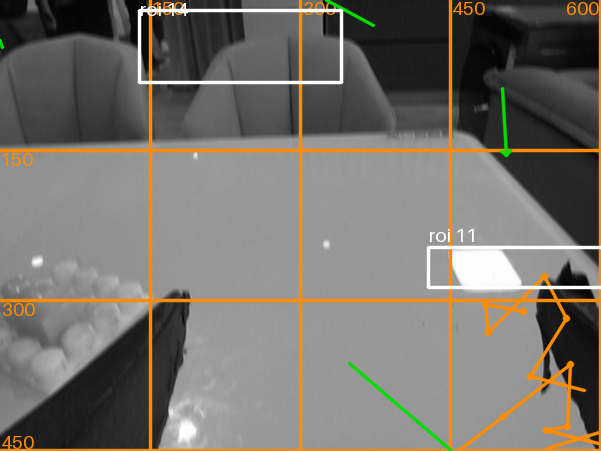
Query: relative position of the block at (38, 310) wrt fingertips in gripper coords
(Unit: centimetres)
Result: About 25.3 cm left, 20.8 cm down and 20.3 cm forward.
